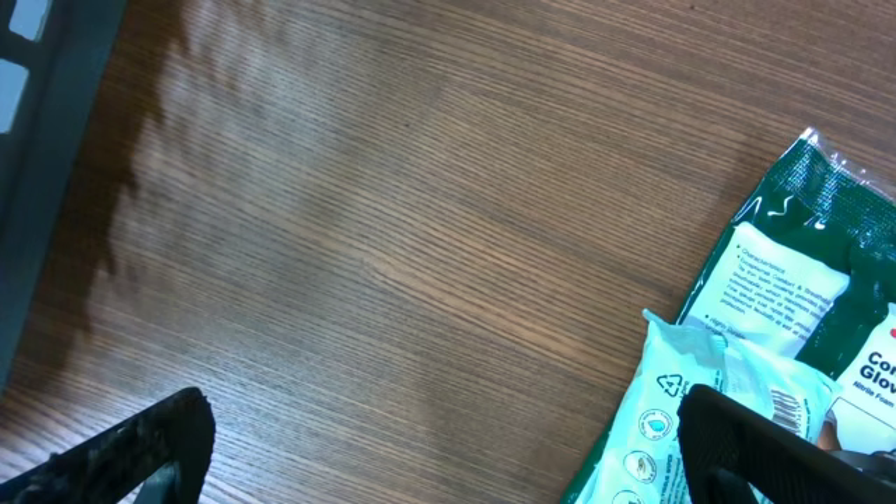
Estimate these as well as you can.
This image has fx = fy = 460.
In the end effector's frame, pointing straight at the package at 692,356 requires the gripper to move down.
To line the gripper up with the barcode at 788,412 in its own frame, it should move 13.8 cm to the right and 6.5 cm down.
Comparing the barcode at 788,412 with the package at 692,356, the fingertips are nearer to the package.
